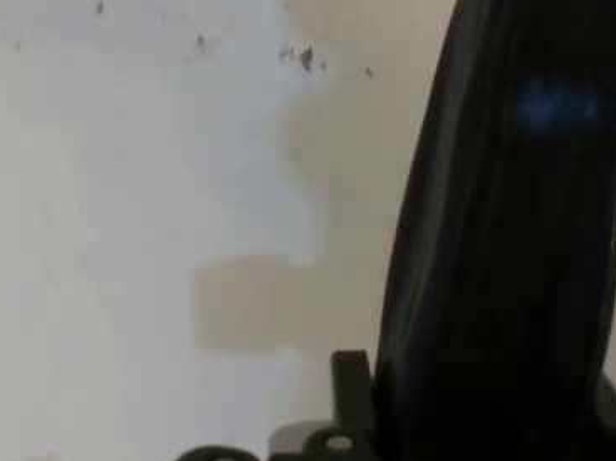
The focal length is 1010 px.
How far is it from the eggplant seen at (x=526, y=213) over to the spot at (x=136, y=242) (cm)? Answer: 18.0 cm
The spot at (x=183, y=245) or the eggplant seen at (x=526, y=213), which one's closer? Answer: the eggplant seen at (x=526, y=213)
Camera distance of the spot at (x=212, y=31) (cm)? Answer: 27.9 cm
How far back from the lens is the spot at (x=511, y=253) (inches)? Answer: 5.9 in
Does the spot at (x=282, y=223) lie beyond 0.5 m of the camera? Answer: no
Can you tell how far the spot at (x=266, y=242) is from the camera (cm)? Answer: 29.8 cm
